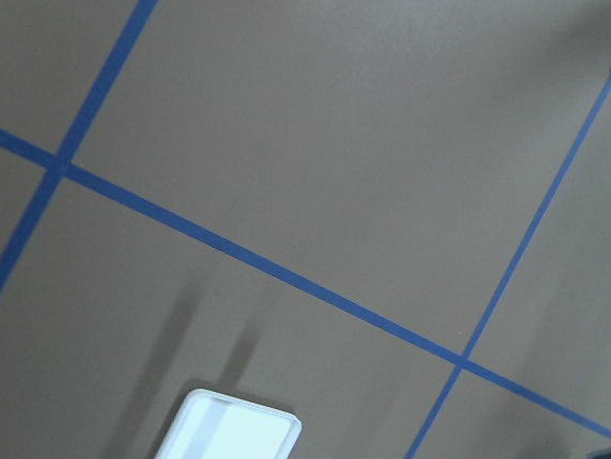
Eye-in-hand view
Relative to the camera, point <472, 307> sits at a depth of 49 centimetres.
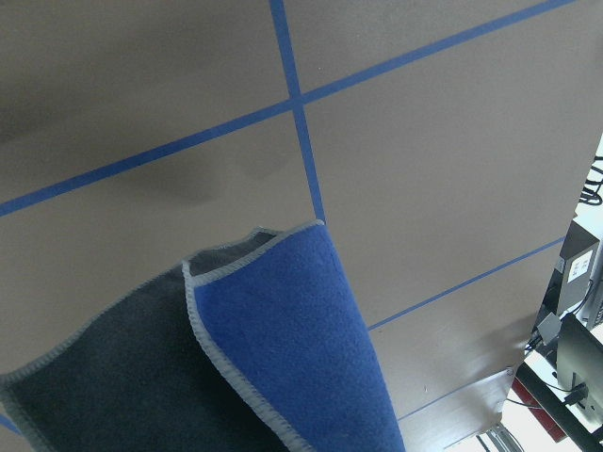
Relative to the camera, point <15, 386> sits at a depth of 19 centimetres.
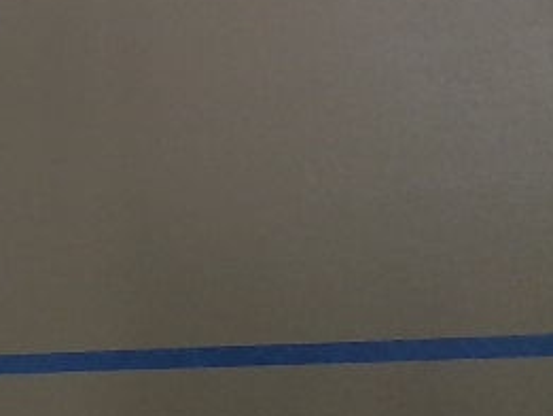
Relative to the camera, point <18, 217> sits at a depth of 54 centimetres.
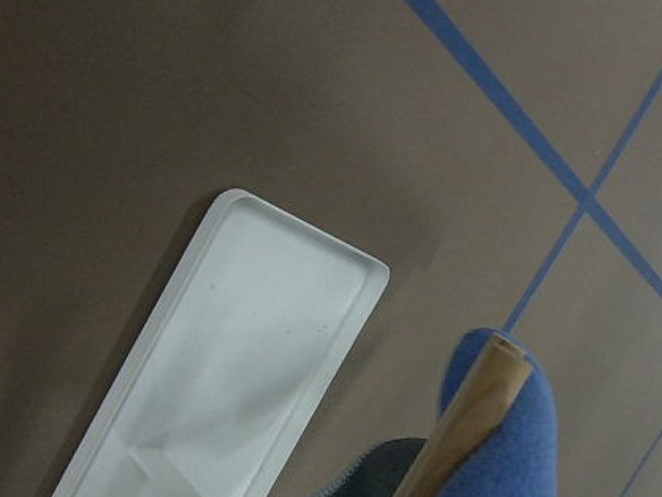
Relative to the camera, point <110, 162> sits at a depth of 26 centimetres.
